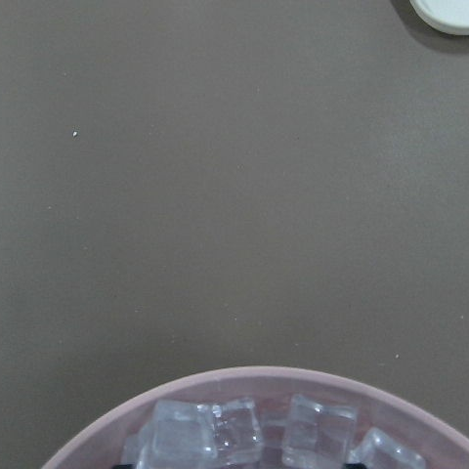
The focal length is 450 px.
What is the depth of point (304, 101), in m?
0.317
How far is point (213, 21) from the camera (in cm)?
36.0
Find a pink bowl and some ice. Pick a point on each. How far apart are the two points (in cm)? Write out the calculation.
Pink bowl: at (445, 448), depth ≈ 17.6 cm
Ice: at (319, 434), depth ≈ 17.4 cm
Difference in the image plane ≈ 5.0 cm
Depth difference = 17.6 − 17.4 = 0.2 cm
Distance = √(difference in the image plane² + depth difference²) = √(5.0² + 0.2²) = 5.0 cm
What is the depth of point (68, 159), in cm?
32.4
